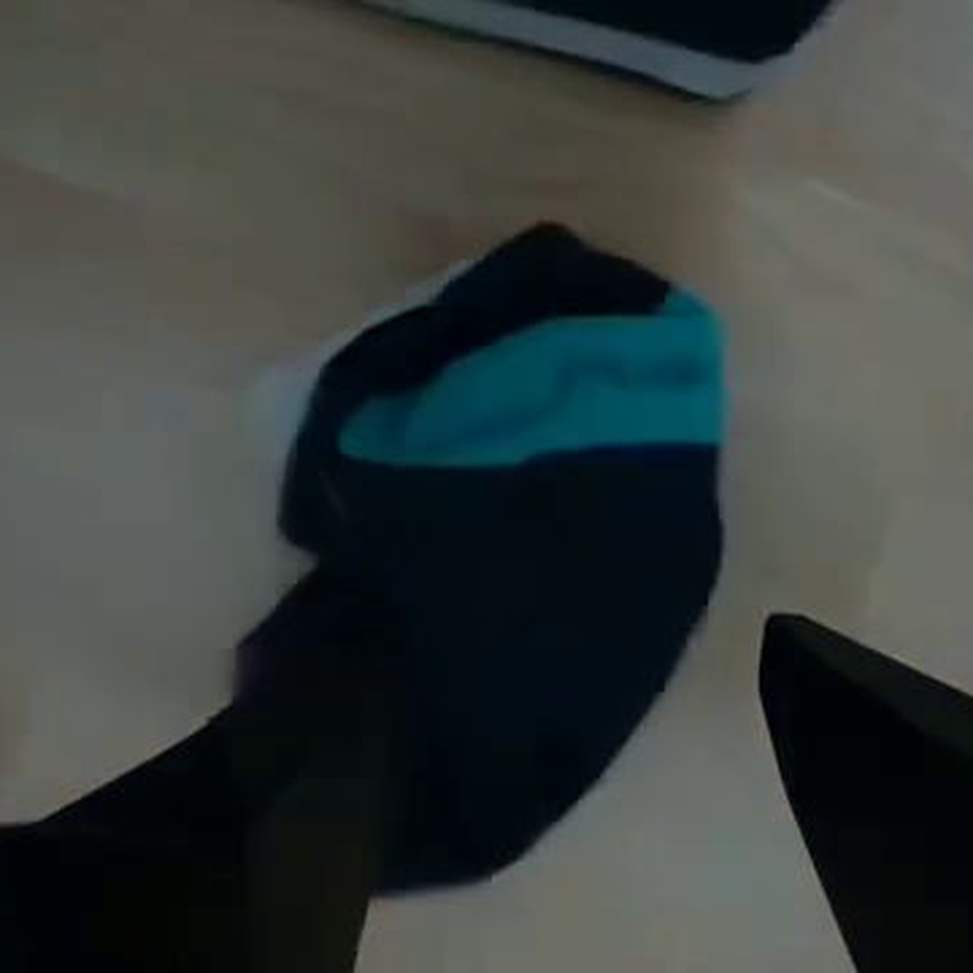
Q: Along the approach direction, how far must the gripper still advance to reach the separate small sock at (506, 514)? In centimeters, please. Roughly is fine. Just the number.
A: 3
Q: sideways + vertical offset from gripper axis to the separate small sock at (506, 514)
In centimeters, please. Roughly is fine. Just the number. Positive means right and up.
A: [-1, 0]
